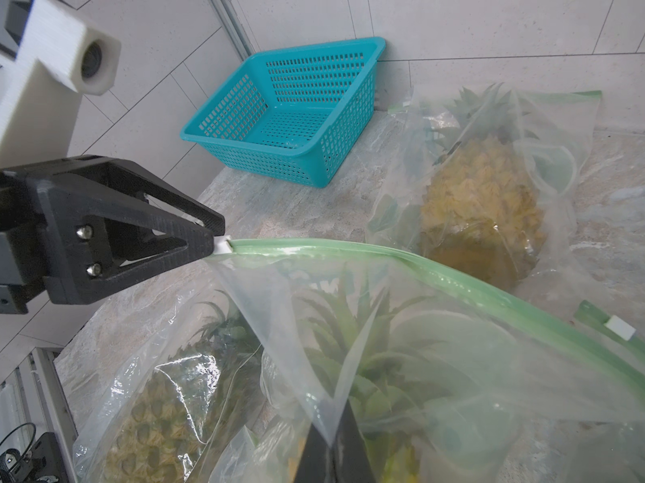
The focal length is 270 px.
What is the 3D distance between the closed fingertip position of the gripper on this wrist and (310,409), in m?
0.012

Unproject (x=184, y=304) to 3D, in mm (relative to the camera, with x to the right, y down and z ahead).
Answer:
(-231, 100, 458)

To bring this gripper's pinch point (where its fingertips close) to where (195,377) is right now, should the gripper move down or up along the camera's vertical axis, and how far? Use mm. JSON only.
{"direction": "down", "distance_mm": 65}

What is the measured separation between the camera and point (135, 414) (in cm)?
25.4

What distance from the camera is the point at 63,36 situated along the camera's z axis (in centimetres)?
13.3

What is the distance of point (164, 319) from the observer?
1.527ft

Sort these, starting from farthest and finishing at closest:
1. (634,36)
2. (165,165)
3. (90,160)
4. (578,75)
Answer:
(165,165) → (578,75) → (634,36) → (90,160)

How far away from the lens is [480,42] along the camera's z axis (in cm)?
36.4

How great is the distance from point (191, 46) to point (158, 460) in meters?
0.676

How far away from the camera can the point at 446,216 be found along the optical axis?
0.242 meters

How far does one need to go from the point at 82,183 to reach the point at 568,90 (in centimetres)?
50.5

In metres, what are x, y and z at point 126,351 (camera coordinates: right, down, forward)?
(-0.329, 0.175, 0.461)

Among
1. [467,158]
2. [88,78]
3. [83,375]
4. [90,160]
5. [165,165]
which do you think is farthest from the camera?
[165,165]

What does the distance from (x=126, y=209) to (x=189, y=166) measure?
580 mm

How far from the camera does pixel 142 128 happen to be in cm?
57.9

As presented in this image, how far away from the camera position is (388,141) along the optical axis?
1.571 feet

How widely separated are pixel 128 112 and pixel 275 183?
31.5cm

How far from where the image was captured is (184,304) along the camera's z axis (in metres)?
0.458

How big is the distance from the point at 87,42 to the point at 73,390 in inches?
22.05

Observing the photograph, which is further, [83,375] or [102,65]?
[83,375]

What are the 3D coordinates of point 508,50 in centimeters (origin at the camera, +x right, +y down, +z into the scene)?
(24.0, -22.8, 35.2)

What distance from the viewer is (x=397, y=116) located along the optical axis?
1.657ft

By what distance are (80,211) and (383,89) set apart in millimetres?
485

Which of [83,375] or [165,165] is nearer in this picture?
[83,375]

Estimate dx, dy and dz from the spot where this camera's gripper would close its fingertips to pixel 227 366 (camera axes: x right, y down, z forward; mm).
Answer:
(-96, 58, 171)

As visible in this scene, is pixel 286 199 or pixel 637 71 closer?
pixel 637 71

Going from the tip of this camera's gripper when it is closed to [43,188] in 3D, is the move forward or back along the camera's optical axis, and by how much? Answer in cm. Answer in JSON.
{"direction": "forward", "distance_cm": 4.5}
